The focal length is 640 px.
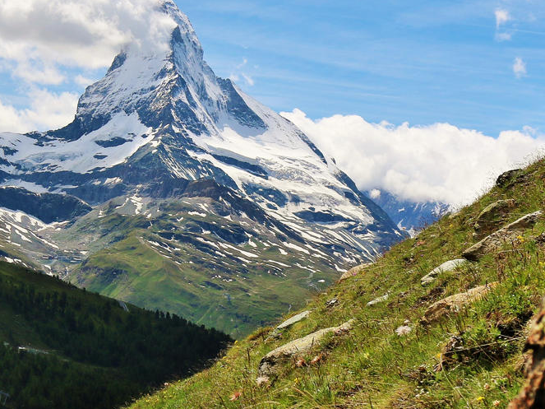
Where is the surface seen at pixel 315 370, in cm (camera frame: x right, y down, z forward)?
(105, 436, 1687)

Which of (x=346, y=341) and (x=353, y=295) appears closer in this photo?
(x=346, y=341)

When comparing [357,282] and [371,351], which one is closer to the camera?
[371,351]

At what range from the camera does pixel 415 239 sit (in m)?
34.7

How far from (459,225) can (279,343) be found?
10.6 m

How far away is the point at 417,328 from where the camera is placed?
15.2 metres

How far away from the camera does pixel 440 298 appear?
18554 millimetres

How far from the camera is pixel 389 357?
14371 mm

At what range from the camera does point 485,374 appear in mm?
9844

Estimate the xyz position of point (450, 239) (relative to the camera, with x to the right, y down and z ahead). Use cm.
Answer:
(778, 166, 3003)

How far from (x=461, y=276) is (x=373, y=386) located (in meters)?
7.75

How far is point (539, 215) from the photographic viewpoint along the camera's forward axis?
899 inches

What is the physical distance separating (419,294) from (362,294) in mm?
7623

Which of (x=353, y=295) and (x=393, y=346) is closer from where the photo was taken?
(x=393, y=346)

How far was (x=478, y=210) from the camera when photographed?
3245 cm

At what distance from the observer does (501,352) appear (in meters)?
10.8

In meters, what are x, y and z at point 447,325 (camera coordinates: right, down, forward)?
(3.56, 2.55, 13.86)

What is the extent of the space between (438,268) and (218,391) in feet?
32.0

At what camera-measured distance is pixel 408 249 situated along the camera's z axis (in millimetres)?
33190

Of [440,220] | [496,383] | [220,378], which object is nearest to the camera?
[496,383]

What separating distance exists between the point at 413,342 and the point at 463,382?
412cm

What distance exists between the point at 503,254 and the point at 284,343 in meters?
10.7

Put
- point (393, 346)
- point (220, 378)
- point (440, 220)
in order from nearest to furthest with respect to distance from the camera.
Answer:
point (393, 346), point (220, 378), point (440, 220)
